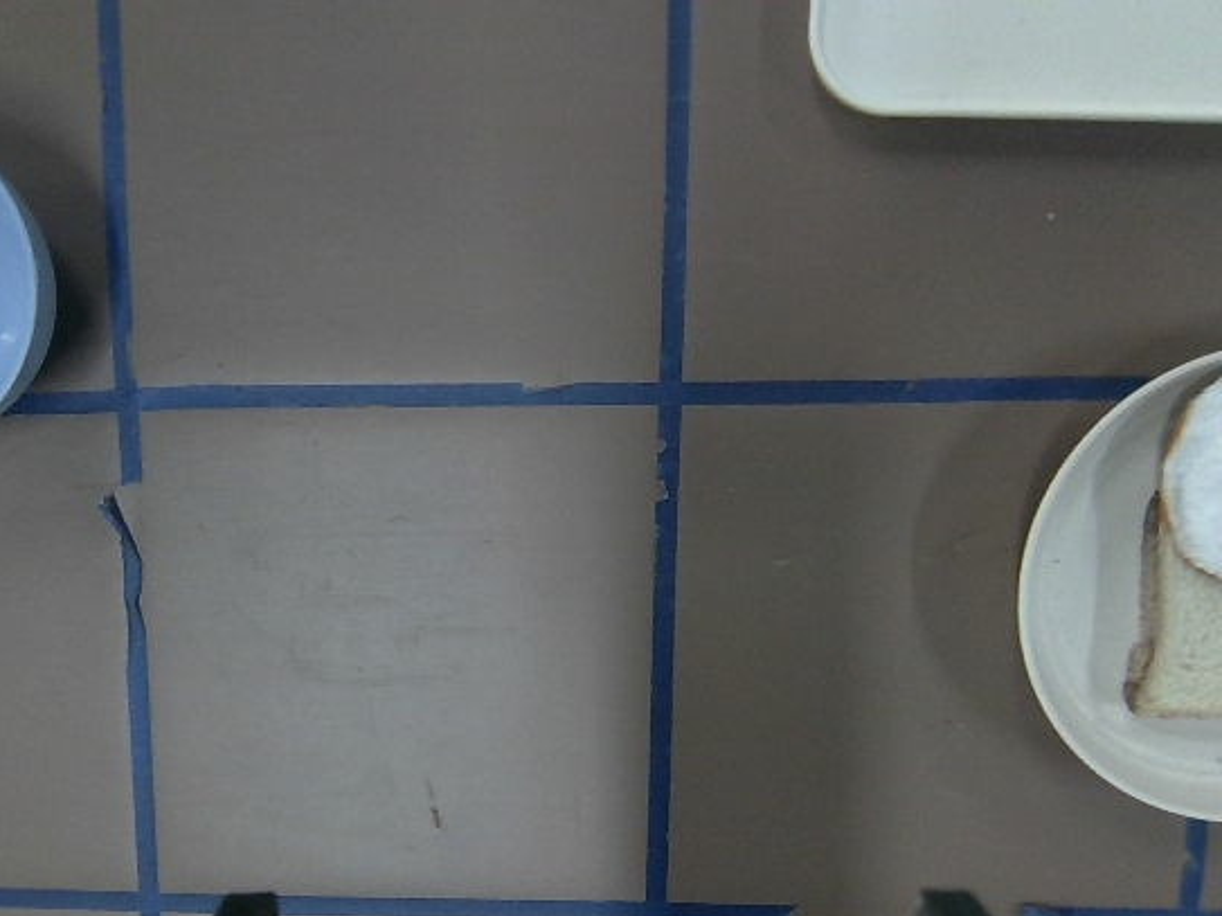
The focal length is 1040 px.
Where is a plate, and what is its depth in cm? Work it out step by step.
Position in the image: (1079, 586)
Edge pixels: (1120, 403), (1120, 786)
Size in the image = 786 - 403 = 383 px
Real size ≈ 17.1 cm
Depth = focal length * real size / size in the image = 1040 * 17.1 / 383 = 46.4 cm
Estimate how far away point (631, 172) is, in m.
0.45
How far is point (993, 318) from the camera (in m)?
0.46
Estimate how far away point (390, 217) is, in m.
0.46
